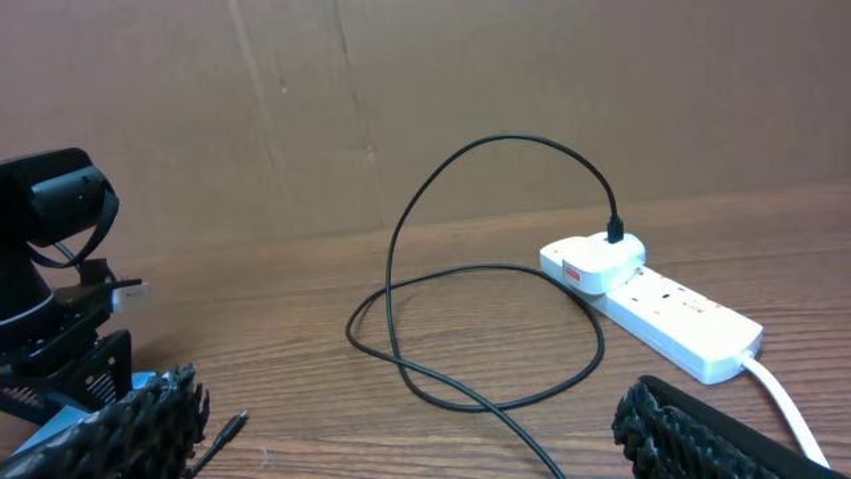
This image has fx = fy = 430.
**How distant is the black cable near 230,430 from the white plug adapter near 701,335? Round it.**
0.37 metres.

